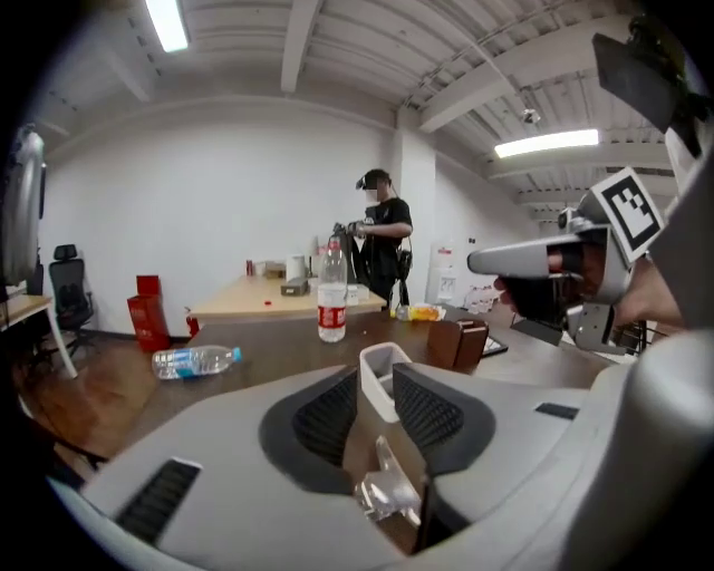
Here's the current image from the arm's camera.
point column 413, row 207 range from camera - 1.74 metres
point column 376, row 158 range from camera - 1.64 metres
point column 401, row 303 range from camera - 1.30 metres
